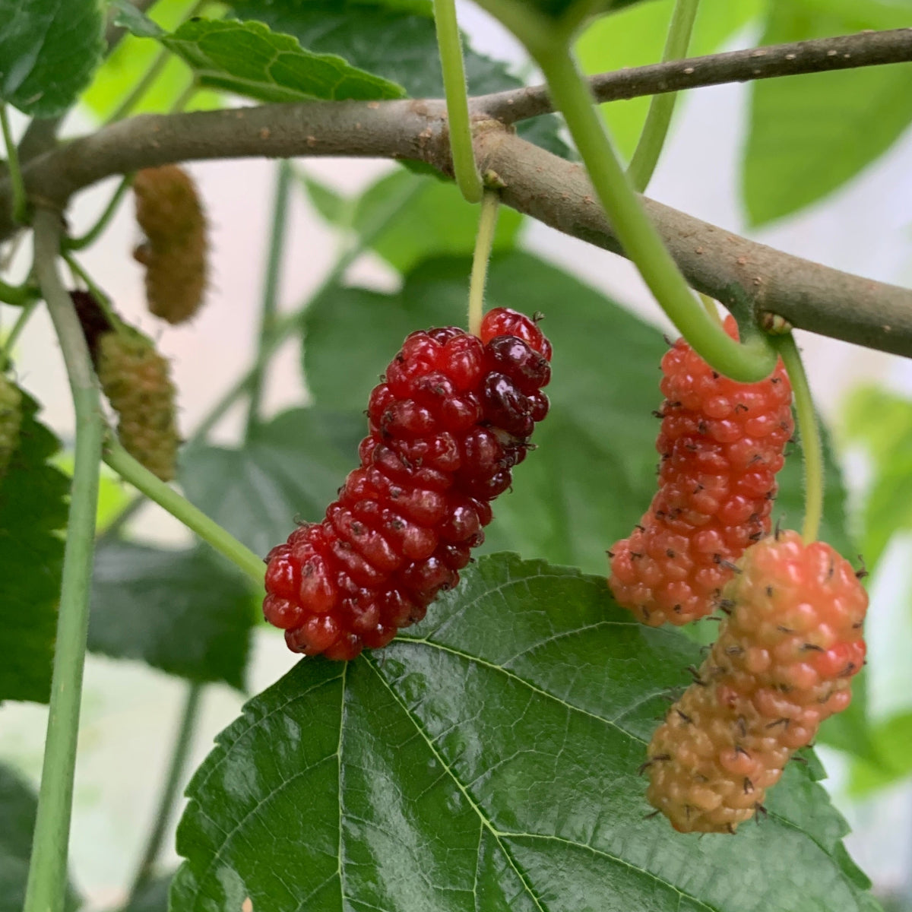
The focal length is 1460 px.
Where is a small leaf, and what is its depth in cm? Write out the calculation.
Pixel: (270, 64)
Edge pixels: (160, 39), (401, 96)
Span in the image = √((401 - 160)² + (96 - 39)²) = 248 px
Physical span ≈ 2.5 cm
Depth = focal length · physical span / span in the image = 1460 · 2.5 / 248 = 14.7 cm
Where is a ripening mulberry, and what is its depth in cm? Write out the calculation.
Pixel: (413, 486)
Edge pixels: (306, 653), (525, 319)
Span in the image = √((525 - 306)² + (653 - 319)²) = 399 px
Physical span ≈ 3.3 cm
Depth = focal length · physical span / span in the image = 1460 · 3.3 / 399 = 12.1 cm
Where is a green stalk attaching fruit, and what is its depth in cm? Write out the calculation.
Pixel: (806, 437)
Edge pixels: (790, 333), (815, 539)
Span in the image = √((815 - 790)² + (539 - 333)²) = 208 px
Physical span ≈ 1.6 cm
Depth = focal length · physical span / span in the image = 1460 · 1.6 / 208 = 11.2 cm
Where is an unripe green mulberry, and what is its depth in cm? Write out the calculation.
Pixel: (761, 685)
Edge pixels: (679, 830), (831, 548)
Span in the image = √((831 - 679)² + (830 - 548)²) = 320 px
Physical span ≈ 2.4 cm
Depth = focal length · physical span / span in the image = 1460 · 2.4 / 320 = 10.9 cm
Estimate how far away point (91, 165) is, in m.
0.161
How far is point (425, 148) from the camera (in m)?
0.133
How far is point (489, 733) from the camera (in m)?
0.140
